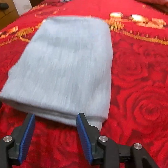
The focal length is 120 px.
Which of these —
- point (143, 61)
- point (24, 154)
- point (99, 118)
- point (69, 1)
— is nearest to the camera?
point (24, 154)

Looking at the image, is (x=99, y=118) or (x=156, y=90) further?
(x=156, y=90)

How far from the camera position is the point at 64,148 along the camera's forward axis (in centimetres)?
12.5

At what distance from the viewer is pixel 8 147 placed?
57 millimetres

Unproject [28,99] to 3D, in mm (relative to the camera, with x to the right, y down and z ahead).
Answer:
(-64, 18, 126)

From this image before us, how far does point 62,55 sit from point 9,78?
3.49 inches

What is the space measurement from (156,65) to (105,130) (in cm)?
14.9

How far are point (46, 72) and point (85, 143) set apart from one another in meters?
0.110

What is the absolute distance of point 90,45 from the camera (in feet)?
0.555

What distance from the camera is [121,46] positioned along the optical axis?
8.96 inches

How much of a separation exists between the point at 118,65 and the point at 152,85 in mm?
66

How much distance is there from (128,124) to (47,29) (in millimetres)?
207

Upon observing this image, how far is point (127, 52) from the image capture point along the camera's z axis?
213mm

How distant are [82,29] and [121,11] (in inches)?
12.93

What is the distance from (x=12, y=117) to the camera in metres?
0.156

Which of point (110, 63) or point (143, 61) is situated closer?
point (110, 63)

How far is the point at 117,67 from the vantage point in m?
0.191

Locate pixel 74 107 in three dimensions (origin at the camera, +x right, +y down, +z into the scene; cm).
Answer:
(-1.0, 2.5, 12.7)

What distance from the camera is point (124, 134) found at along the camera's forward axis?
12.7 centimetres

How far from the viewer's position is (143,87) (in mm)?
160

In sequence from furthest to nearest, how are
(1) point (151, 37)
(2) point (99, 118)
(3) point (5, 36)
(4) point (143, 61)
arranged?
1. (3) point (5, 36)
2. (1) point (151, 37)
3. (4) point (143, 61)
4. (2) point (99, 118)

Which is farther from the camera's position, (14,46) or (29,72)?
(14,46)

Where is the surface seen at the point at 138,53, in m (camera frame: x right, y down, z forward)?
(0.108, -0.058, 0.210)
